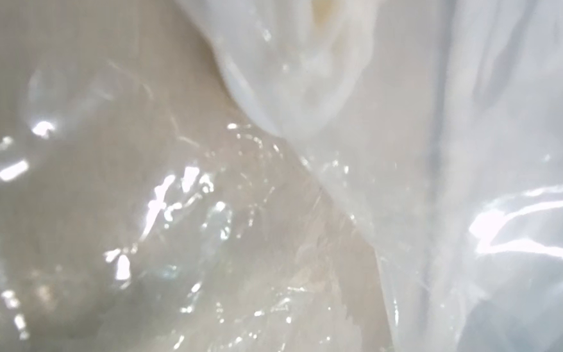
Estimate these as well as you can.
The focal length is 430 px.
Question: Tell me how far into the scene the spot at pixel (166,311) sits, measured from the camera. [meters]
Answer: Roughly 0.085 m

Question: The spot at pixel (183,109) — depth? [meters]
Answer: Roughly 0.079 m

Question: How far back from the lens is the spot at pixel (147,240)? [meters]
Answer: Roughly 0.079 m

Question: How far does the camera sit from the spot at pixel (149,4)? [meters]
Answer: Roughly 0.071 m

